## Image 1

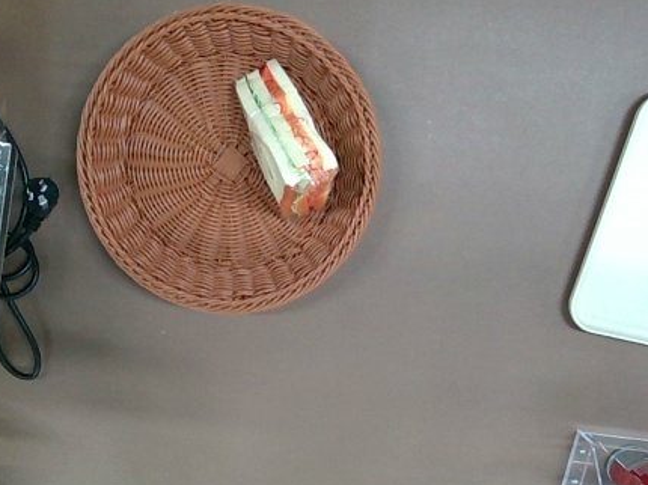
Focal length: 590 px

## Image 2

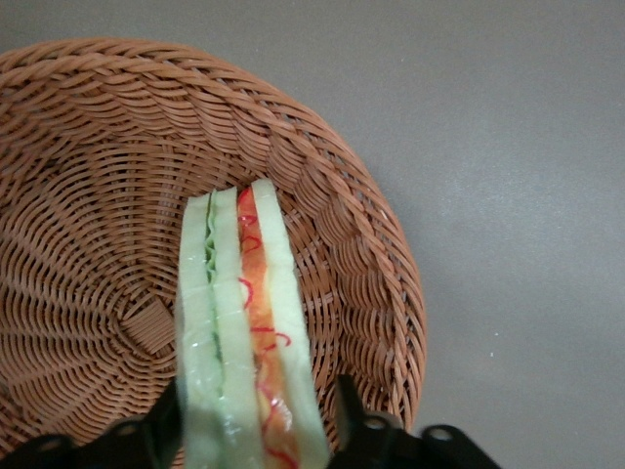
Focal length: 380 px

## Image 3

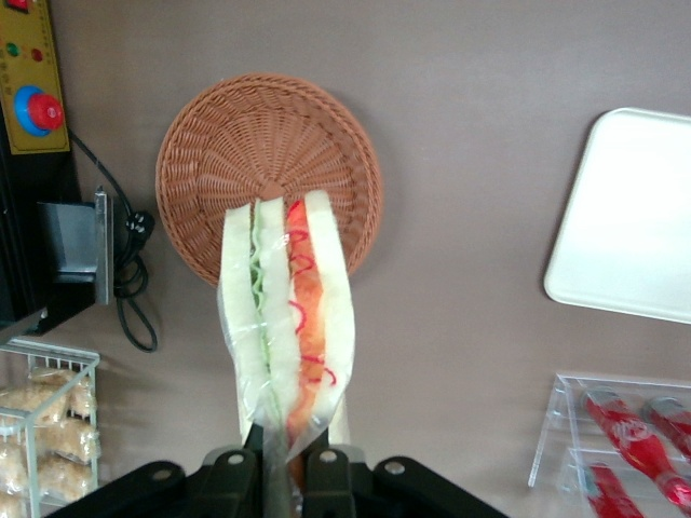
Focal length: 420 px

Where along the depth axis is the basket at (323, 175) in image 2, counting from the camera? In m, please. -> 0.189 m
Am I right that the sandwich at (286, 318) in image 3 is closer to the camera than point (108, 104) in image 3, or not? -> yes
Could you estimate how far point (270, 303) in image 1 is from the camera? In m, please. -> 0.591 m
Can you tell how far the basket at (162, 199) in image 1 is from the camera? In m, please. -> 0.602 m
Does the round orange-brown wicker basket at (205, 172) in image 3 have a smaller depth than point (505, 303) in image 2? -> no
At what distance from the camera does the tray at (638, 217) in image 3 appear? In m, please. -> 0.560 m
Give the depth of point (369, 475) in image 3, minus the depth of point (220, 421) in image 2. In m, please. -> -0.021 m
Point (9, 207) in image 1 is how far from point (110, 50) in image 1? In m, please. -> 0.189 m
